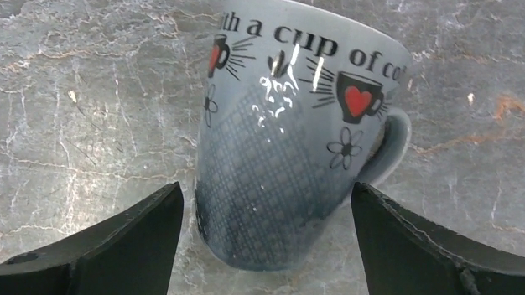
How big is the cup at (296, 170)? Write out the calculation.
Physical size ≈ 8.8 cm
Opposite edges: (278, 270), (326, 11)
Apparent size = √((326 − 278)² + (270 − 11)²) = 263 px
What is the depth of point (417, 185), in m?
0.18
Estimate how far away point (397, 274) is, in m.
0.10
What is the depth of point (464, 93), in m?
0.18
